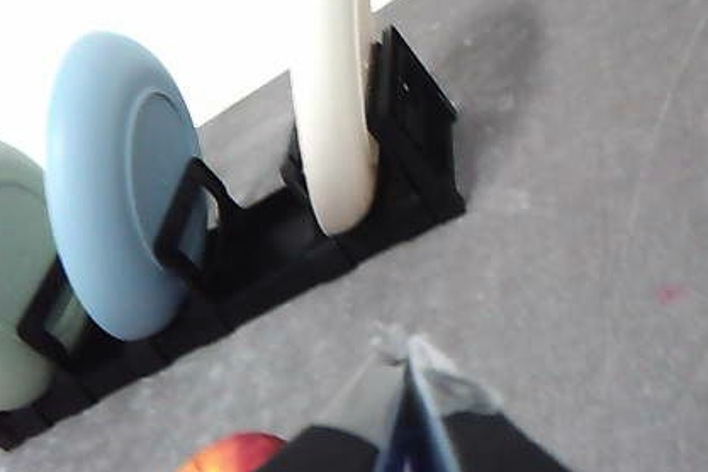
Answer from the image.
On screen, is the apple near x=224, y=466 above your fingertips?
no
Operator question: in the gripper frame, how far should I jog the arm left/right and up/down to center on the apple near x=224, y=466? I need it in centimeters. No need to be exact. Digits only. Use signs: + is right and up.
(-7, -13)
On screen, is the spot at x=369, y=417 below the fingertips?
yes
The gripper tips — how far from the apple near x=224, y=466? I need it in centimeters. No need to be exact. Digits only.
20
